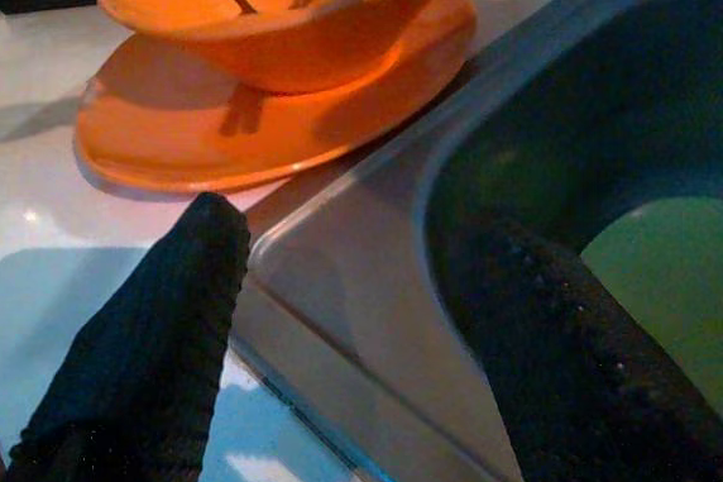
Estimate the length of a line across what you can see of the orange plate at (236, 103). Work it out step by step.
Real size ≈ 20.0 cm
Opposite edges: (76, 127), (455, 72)
Apparent size = sqrt((455 - 76)^2 + (127 - 72)^2) = 383 px
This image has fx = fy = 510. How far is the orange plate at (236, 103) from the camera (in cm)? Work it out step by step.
Depth = focal length * real size / apparent size = 510 * 20.0 / 383 = 26.6 cm
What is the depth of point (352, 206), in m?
0.20
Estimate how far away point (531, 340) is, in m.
0.07
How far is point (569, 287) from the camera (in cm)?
7.2
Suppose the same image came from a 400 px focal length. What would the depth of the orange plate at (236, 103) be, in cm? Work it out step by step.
Depth = focal length * real size / apparent size = 400 * 20.0 / 383 = 20.9 cm
